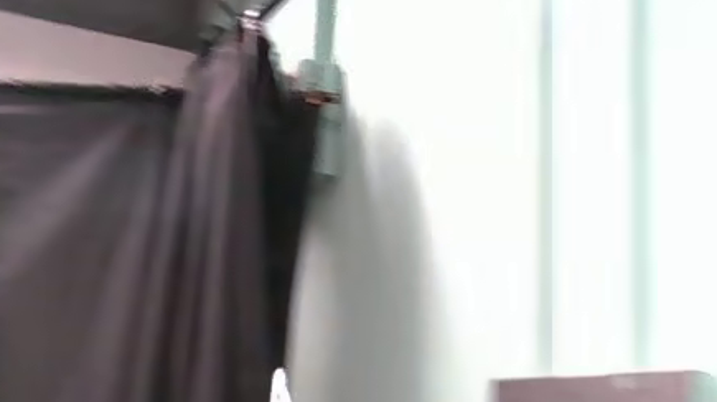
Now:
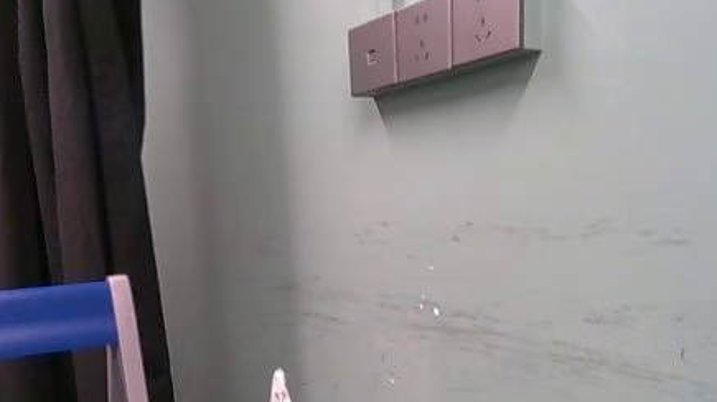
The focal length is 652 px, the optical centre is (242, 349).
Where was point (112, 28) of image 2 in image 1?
[264, 339]
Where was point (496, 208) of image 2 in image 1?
out of view
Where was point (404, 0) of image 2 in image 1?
[553, 369]
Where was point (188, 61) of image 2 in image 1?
[336, 353]
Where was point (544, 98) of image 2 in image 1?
out of view
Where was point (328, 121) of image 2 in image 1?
out of view
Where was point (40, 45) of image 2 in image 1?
[197, 345]
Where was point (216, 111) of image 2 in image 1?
out of view
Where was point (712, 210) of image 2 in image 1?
out of view
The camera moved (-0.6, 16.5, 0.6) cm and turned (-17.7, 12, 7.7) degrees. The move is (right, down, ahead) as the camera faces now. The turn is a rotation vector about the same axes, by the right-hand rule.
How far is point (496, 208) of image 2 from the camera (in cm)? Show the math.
Same point in image 1: out of view, so can't triangulate
Depth: about 74.8 cm
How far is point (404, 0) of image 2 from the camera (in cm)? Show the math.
Same point in image 1: (553, 369)
Lens distortion: small
Corrected for the turn = (553, 369) rotated by (17.7, -12, -7.7) degrees = (395, 136)
Parallax in y = 136 - 0 = 136 px
Pixels from centre = 136 - 349 = -213 px
Depth = (focal length * move down - pixels from centre * move ahead) / parallax = (652 * 16.5 - (-213) * 0.6) / 136 = (10758 - (-127.8)) / 136 = 10885.8 / 136 = 80.0 cm
